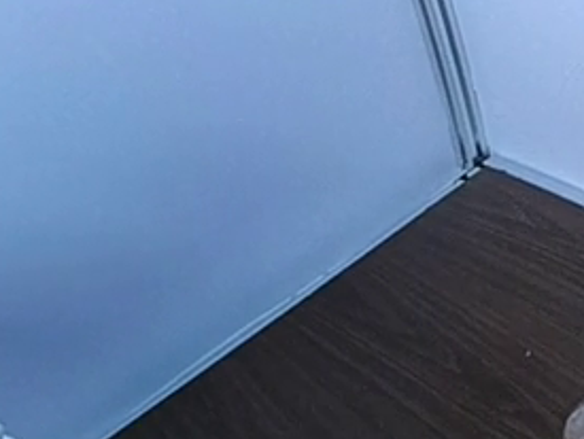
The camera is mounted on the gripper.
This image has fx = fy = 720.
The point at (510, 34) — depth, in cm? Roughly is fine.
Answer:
about 72 cm
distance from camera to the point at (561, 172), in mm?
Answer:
about 767 mm
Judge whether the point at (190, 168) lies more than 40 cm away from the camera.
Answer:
yes
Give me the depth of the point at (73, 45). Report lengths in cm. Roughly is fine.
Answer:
about 59 cm
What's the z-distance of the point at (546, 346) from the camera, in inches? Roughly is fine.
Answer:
about 23 in
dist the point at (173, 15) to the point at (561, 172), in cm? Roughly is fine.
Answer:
about 44 cm
